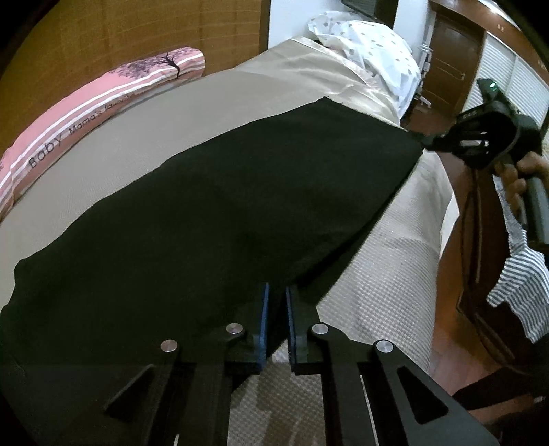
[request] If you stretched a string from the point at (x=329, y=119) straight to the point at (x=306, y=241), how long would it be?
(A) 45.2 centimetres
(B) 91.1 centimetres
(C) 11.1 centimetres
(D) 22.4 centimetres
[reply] D
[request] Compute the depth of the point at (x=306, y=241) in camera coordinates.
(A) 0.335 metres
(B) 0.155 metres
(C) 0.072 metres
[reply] B
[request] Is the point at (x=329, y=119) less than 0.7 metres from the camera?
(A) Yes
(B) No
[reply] A
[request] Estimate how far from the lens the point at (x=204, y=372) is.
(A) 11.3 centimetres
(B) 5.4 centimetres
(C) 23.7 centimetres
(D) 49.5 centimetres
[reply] B
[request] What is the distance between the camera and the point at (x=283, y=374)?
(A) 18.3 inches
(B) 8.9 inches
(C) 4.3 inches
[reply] C
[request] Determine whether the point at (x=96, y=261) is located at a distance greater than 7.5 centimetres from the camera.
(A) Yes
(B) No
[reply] A
